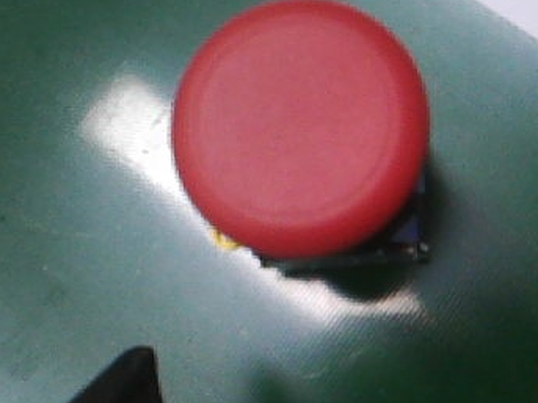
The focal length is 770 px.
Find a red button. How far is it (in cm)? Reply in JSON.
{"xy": [303, 119], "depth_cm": 10.9}
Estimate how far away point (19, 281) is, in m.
0.184
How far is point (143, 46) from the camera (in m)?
0.193
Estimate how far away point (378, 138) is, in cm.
10.7
